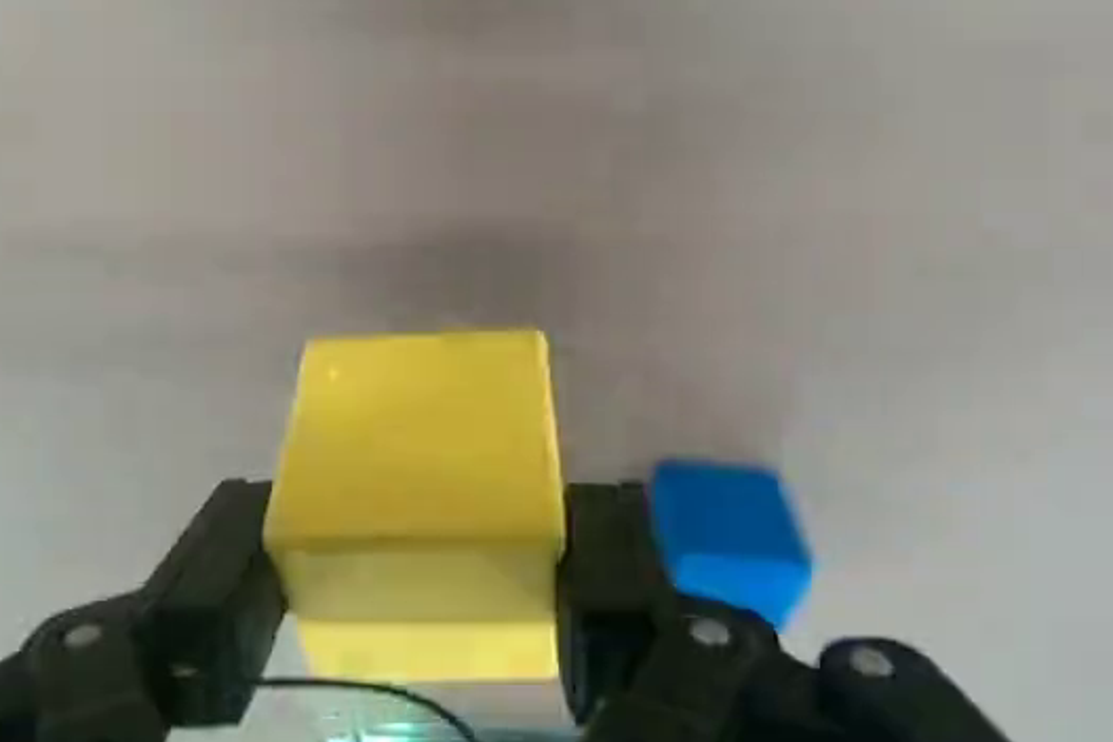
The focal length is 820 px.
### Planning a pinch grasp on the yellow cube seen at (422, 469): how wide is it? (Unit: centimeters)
It measures about 4.5 centimeters.

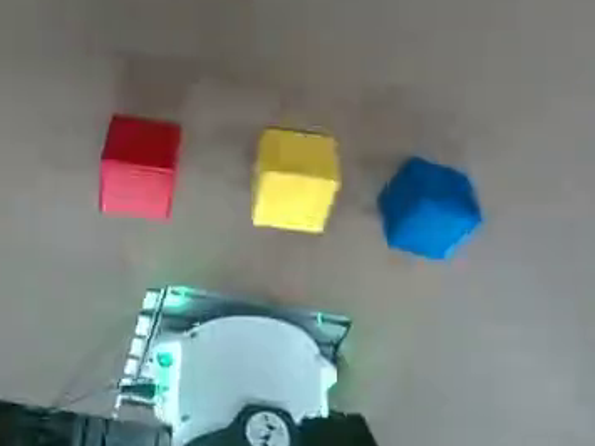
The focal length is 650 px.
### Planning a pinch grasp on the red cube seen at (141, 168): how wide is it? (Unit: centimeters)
It measures about 4.9 centimeters.

